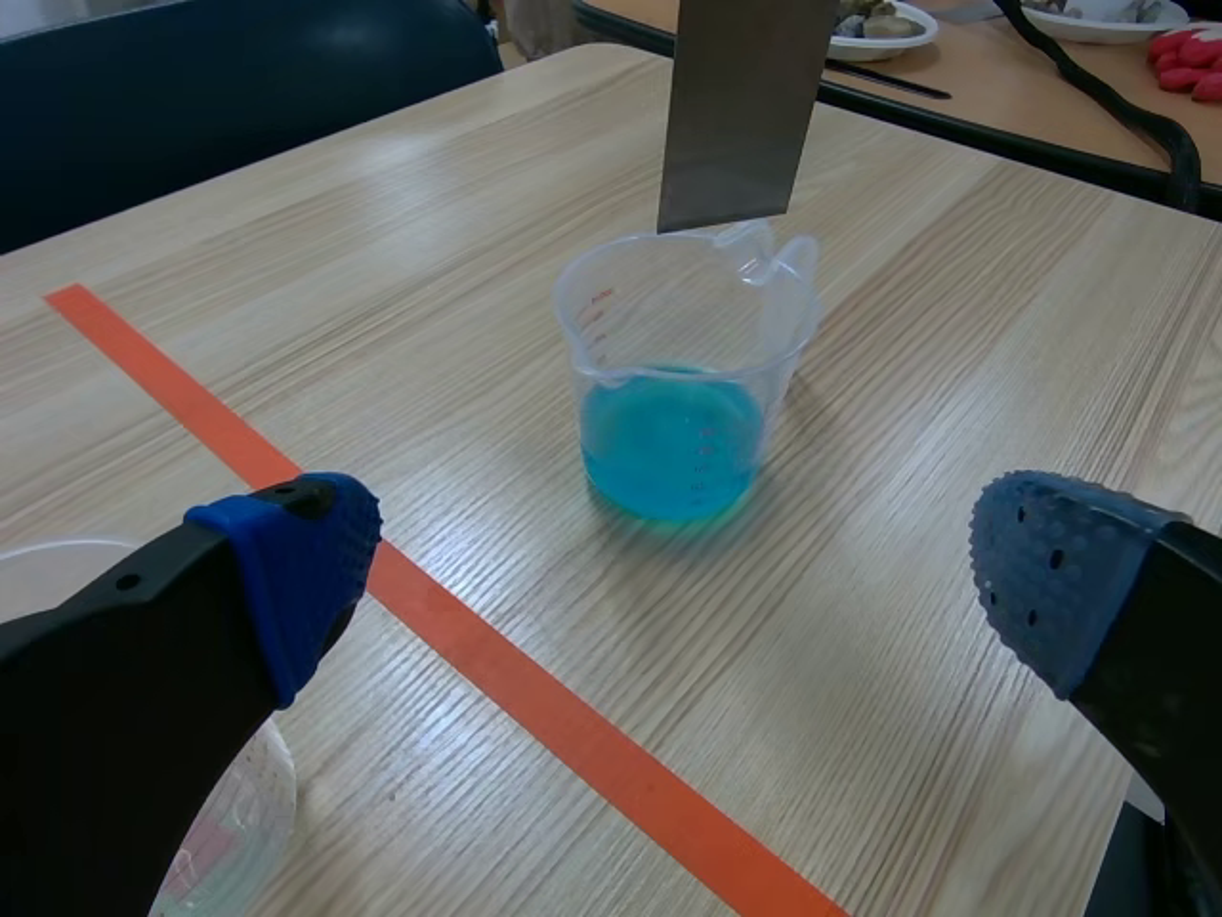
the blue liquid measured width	71 mm
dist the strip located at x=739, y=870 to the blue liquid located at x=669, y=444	143 mm
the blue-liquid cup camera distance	326 mm
